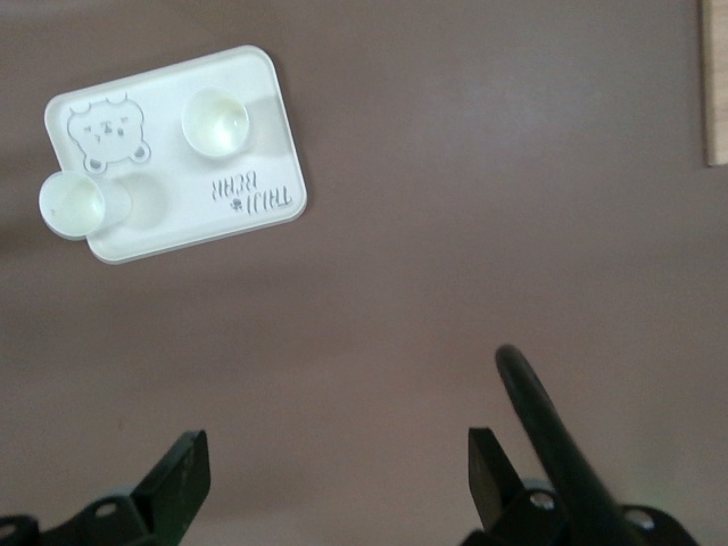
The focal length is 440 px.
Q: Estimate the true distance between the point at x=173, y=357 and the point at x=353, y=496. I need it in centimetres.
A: 34.4 cm
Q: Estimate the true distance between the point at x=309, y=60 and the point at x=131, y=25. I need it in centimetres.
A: 22.9 cm
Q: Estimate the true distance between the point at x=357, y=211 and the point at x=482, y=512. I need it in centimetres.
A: 49.1 cm
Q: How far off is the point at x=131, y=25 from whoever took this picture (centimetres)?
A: 54.9 cm
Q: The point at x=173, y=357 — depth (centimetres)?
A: 63.7 cm
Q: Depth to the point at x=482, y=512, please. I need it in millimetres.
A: 127 mm
